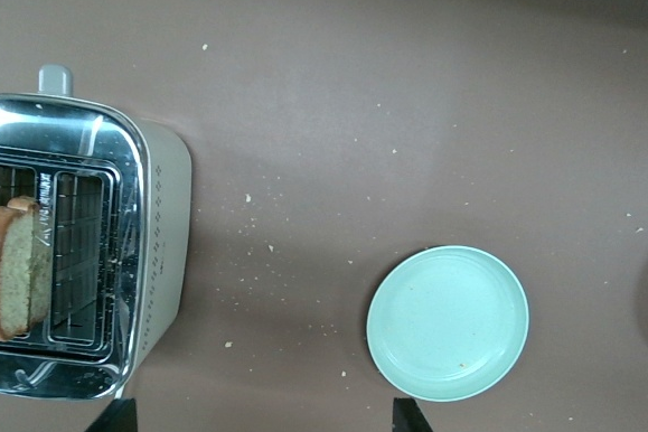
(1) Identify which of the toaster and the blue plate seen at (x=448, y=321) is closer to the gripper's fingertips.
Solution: the toaster
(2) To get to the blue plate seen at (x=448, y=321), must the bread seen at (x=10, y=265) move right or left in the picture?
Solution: right
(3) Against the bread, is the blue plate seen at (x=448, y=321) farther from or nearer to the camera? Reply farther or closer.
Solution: farther
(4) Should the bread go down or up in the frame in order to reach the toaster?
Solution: up
